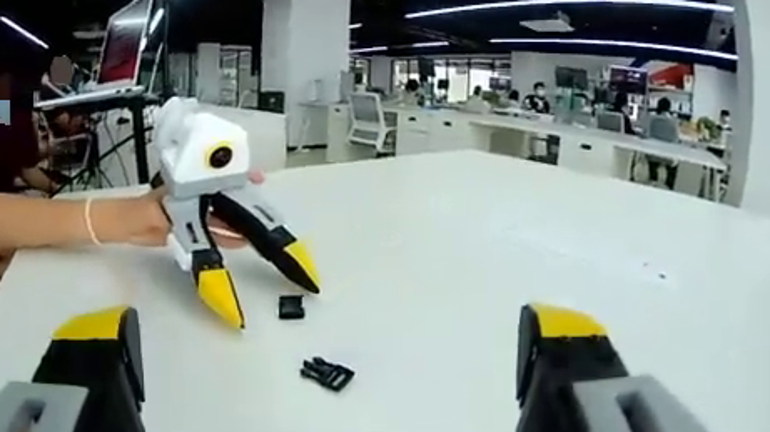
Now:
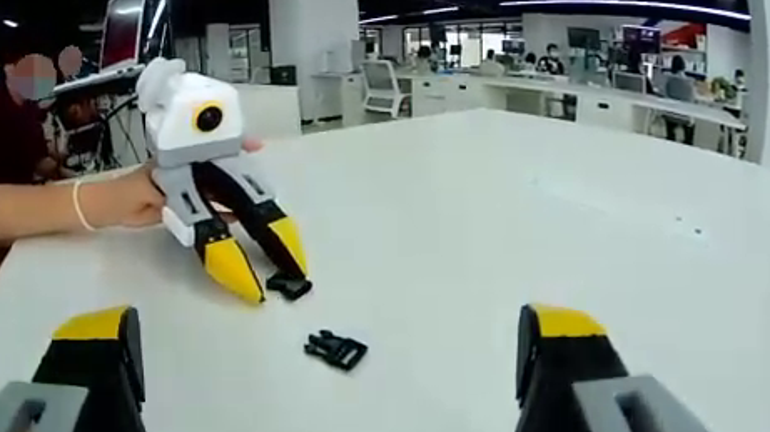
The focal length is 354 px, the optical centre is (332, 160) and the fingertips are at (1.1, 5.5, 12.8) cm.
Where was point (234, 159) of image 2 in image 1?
[240, 190]
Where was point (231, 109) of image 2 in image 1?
[240, 148]
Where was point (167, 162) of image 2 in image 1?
[180, 194]
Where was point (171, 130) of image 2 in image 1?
[186, 166]
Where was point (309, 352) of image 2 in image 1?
[304, 375]
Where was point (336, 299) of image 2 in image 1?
[329, 328]
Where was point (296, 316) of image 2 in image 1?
[288, 343]
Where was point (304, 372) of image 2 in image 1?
[298, 393]
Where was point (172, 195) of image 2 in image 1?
[178, 224]
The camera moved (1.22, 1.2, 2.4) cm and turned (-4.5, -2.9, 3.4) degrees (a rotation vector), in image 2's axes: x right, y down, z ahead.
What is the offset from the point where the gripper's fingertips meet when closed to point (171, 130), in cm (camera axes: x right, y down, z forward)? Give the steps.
In image 1: (186, 166)
Lens distortion: too large to triangulate
Depth ≈ 25.0 cm
Right of the camera ≈ -12.3 cm
Down from the camera ≈ -2.3 cm
Offset = (right, down, depth) - fingertips = (-12.3, -2.3, 25.0) - (1.1, 5.5, 12.8) = (-13.4, -7.8, 12.2) cm
Is that point where the fingertips would close? no
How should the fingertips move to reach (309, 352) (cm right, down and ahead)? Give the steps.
In image 1: (304, 375)
Lens distortion: large, but it mostly cancels out here
With the camera's turn undone = (304, 375) rotated by (4.5, 2.9, -3.4) degrees = (334, 339)
Disparity in x = 334 - 309 = 25 px
Pixels from centre = 334 - 332 = 2 px
Depth = (focal length * move right - pixels from centre * move ahead) / disparity = (354 * 1.22 - 2 * 2.4) / 25 = (431.88 - 4.8) / 25 = 427.08 / 25 = 17.1 cm
Right of the camera ≈ -1.2 cm
Down from the camera ≈ 10.4 cm
Offset = (right, down, depth) - fingertips = (-1.2, 10.4, 17.1) - (1.1, 5.5, 12.8) = (-2.3, 4.9, 4.3) cm
Is that point where the fingertips would close? no
